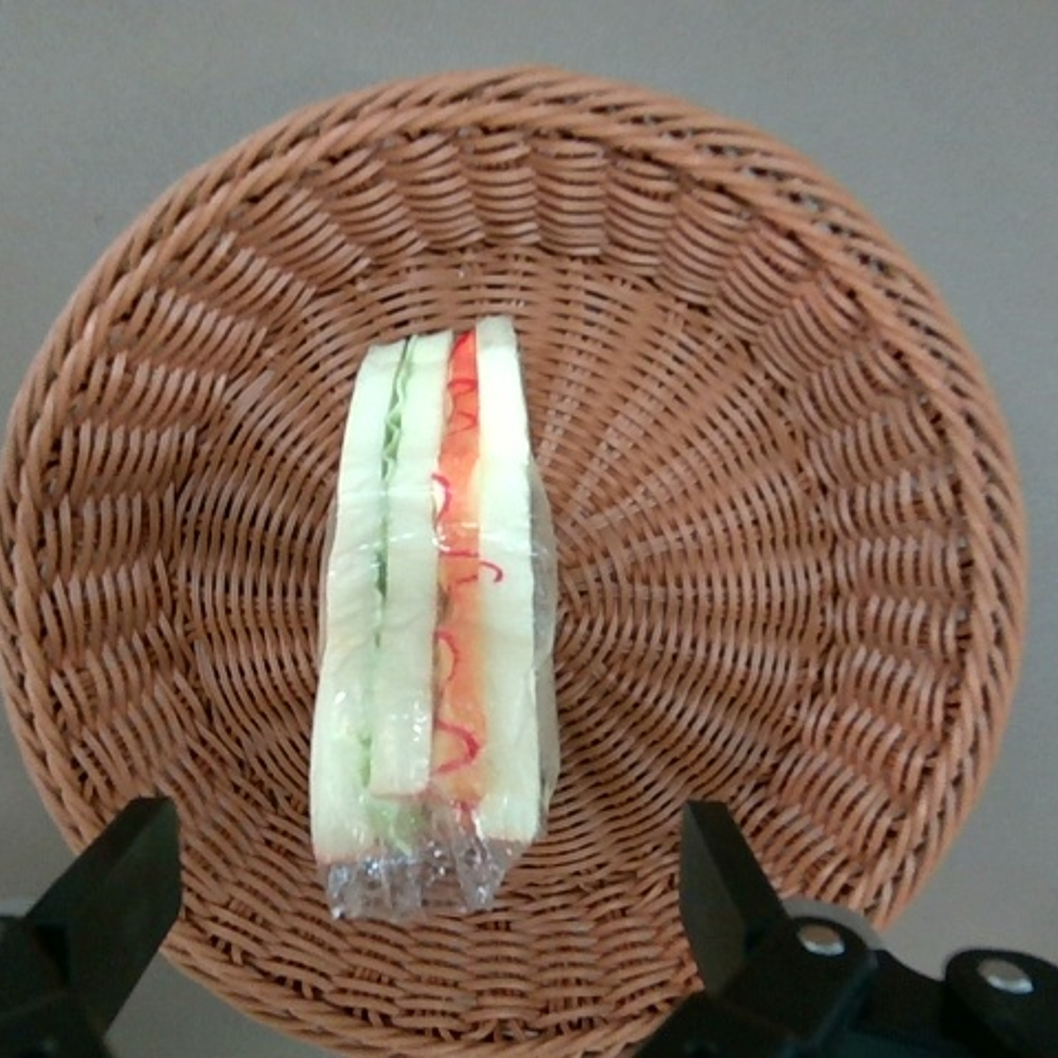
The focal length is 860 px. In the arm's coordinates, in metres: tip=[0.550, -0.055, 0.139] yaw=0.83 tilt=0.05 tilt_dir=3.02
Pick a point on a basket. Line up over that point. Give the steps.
Basket: pixel (774, 461)
Going straight down, the gripper lands at: (441, 789)
Gap right in the picture ~ 0.098 m
Gap up in the picture ~ 0.062 m
Picture right, in the arm's axes = (cos(yaw), sin(yaw)) = (cos(0.83), sin(0.83)) = (0.675, 0.738)
Picture up, in the arm's axes = (-sin(yaw), cos(yaw)) = (-0.738, 0.675)
Move = gap right * picture right + gap up * picture up = 0.098 * (0.675, 0.738) + 0.062 * (-0.738, 0.675) = (0.020, 0.114) m
New position = tip + move = (0.550, -0.055) + (0.020, 0.114) = (0.570, 0.059) m
Length of the move = sqrt(0.020**2 + 0.114**2) = 0.116 m
Lined up to begin with (within 0.02 m)? 0.116 >= 0.02, so no
